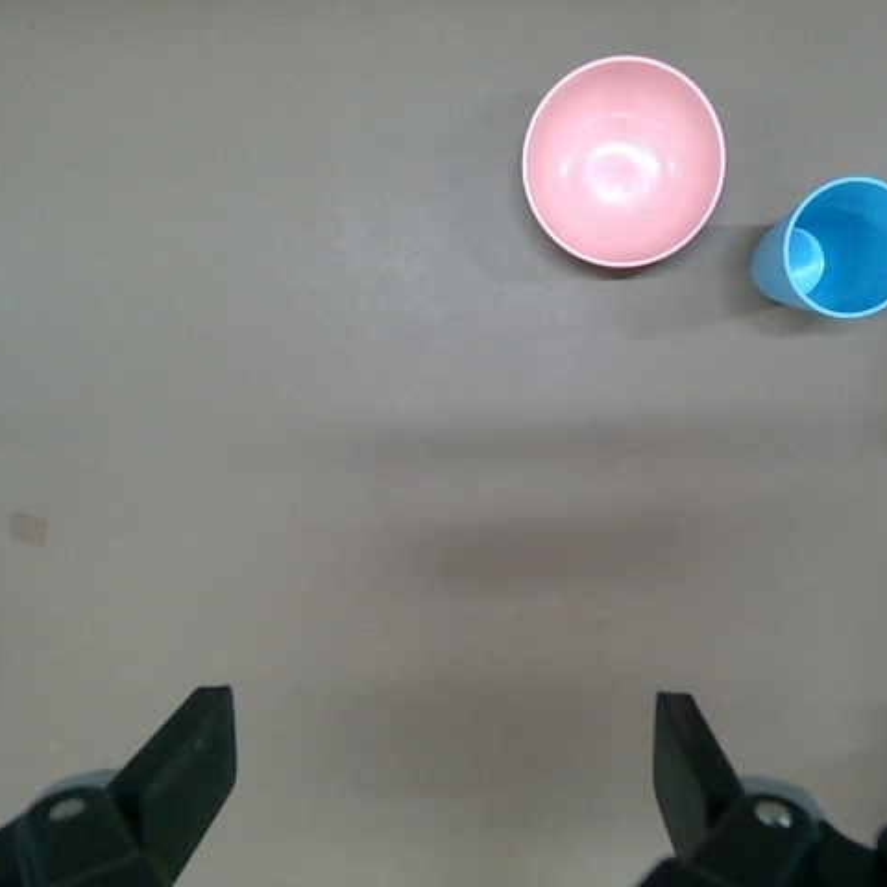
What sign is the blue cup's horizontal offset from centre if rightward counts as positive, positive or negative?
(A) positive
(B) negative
A
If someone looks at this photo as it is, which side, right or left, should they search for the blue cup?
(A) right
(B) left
A
